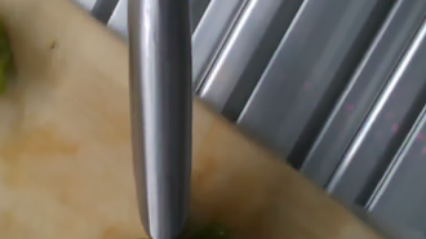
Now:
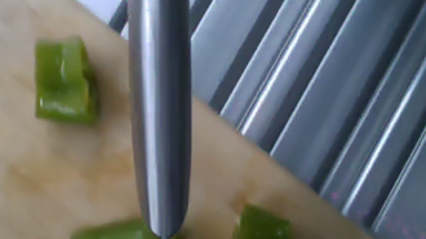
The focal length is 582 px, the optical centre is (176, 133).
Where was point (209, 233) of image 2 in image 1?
hidden
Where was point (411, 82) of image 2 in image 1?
[422, 18]
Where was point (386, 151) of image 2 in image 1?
[386, 111]
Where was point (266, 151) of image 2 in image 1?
[230, 119]
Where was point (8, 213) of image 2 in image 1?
out of view
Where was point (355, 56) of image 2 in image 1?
out of view
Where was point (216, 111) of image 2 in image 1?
hidden
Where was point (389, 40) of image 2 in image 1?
out of view
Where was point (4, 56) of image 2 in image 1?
out of view
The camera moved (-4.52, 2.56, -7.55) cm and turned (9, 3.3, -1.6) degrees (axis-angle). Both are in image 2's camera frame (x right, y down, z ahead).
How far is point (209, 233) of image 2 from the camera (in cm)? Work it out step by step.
Same point in image 1: hidden, so can't triangulate
Depth by eye ~ 34.0 cm
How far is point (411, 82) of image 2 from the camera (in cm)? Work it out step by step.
Same point in image 1: (422, 18)
Lens distortion: small
Corrected for the turn = (422, 18) rotated by (-9, -3.3, 1.6) degrees = (381, 119)
Shift in y = 119 - 82 = 37 px
Pixels from centre = 119 - 133 = -14 px
Depth = (focal length * move down - pixels from centre * move ahead) / shift = (582 * 2.56 - (-14) * (-7.55)) / 37 = (1489.92 - 105.7) / 37 = 1384.22 / 37 = 37.4 cm
